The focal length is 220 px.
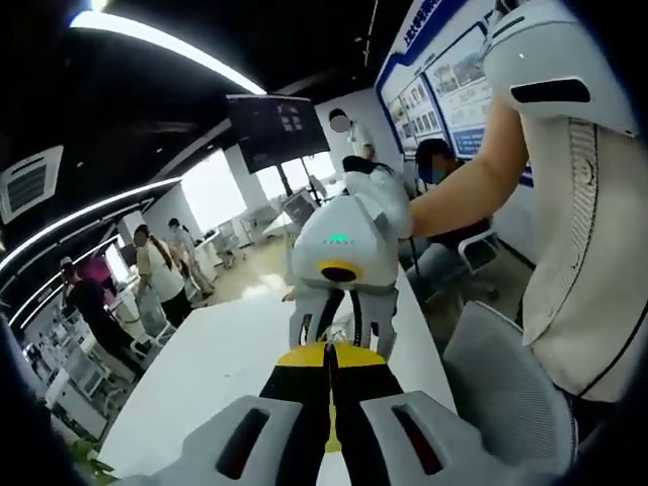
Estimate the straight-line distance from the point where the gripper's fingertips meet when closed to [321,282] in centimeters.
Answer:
5.0

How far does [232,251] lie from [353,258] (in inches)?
193.53

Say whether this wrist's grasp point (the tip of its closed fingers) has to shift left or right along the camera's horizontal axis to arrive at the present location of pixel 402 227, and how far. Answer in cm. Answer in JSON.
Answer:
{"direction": "right", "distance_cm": 5.1}

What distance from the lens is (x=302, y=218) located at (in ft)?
3.337

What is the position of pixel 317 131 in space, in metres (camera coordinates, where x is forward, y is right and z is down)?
(1.078, -0.059, -0.622)

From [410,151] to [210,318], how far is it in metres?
3.906

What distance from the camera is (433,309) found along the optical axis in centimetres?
144.3

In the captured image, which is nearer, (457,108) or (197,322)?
(197,322)

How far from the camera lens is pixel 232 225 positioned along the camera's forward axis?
15.190 feet

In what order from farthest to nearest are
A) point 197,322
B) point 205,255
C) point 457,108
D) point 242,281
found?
1. point 205,255
2. point 242,281
3. point 457,108
4. point 197,322

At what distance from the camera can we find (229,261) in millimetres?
4414

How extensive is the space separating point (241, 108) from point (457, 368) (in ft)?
3.436

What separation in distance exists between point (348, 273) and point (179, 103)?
3503mm

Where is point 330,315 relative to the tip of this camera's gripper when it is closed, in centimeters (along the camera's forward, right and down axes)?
(6.2, 0.5, 1.5)

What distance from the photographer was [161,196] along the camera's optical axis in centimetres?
483.7

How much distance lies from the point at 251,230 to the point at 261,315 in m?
4.401

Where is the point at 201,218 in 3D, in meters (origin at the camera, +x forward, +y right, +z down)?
(5.015, -3.378, -0.664)

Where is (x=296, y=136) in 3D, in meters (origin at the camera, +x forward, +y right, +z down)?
(0.933, -0.153, -0.513)

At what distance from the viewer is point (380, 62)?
2.638 meters

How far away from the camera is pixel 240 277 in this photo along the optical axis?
3.595m

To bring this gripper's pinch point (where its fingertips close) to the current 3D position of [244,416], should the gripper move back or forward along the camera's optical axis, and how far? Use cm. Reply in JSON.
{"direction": "back", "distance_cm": 8.0}

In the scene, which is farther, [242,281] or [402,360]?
[242,281]

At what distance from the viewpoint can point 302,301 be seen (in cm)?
17.6

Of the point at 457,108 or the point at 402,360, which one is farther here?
the point at 457,108

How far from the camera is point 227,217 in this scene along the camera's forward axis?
5.005 metres

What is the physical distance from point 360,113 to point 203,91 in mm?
3190

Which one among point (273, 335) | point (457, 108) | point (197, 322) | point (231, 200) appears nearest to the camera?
point (273, 335)
